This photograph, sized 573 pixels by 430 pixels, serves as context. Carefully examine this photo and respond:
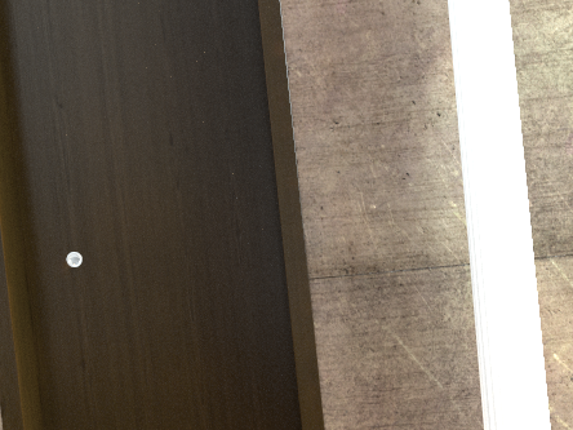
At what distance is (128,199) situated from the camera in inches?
147

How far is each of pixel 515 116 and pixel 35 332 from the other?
1.71 meters

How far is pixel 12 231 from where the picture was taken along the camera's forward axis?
3.62m

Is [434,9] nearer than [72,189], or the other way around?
[434,9]

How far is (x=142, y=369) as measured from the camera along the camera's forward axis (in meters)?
3.79

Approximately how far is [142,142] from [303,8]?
707 millimetres

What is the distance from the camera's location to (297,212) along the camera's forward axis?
11.4ft

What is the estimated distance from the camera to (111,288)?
12.3ft

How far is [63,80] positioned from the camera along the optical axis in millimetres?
3674

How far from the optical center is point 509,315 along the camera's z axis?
3.22 m

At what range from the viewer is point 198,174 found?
3.71 metres

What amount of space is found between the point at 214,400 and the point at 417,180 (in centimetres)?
101

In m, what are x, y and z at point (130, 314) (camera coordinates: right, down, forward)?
(-0.51, 0.33, 3.77)

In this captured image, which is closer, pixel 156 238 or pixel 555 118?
pixel 555 118

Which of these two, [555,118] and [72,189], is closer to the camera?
[555,118]

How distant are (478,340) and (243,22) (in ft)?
4.04

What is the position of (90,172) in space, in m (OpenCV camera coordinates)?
(-0.64, -0.14, 3.71)

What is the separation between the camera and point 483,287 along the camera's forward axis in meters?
3.24

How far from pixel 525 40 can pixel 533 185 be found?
0.43m

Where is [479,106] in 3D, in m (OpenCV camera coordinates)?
(0.53, -0.30, 3.16)

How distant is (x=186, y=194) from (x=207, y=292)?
33cm
